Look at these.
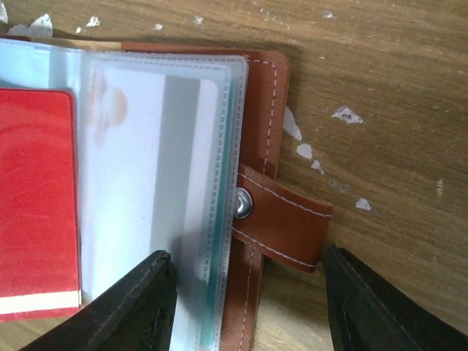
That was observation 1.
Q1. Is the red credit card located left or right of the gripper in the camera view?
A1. left

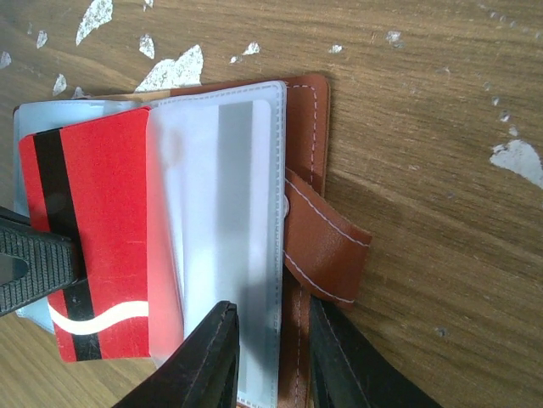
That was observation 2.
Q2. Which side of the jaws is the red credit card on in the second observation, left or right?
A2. left

